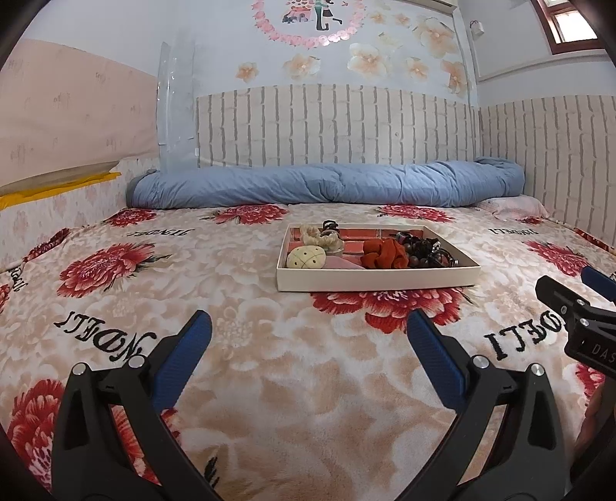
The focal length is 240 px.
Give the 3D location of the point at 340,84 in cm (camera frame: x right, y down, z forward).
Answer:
(18.7, -91.0, 111.6)

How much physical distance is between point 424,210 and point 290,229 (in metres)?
0.58

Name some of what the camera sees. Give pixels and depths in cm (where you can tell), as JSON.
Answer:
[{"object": "pink pillow", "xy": [515, 205]}, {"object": "rolled blue quilt", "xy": [327, 185], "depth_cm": 89.8}, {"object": "rust-red scrunchie", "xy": [385, 252], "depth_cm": 35.3}, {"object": "floral blanket", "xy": [239, 269], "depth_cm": 38.6}, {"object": "shallow white tray", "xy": [377, 278], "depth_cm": 31.5}, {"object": "cream scrunchie", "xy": [321, 238], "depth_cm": 38.3}]

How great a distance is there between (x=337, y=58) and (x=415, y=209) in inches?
38.96

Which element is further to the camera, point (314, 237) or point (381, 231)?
point (381, 231)

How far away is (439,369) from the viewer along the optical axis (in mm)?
73

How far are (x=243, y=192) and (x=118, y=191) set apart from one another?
2.103ft

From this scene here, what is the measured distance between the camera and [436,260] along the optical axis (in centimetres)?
36.6

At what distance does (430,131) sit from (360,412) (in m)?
1.51

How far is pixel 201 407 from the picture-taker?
0.15 m

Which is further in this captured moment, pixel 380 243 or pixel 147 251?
pixel 147 251

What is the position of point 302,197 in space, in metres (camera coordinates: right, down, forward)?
(-0.023, -0.183, 0.909)

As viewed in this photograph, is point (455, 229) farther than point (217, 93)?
No

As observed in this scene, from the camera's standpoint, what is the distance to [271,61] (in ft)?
3.48

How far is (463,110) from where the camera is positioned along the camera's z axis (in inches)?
44.13

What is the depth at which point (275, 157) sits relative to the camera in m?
1.27

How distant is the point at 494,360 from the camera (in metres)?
0.17

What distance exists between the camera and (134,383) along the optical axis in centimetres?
5.0
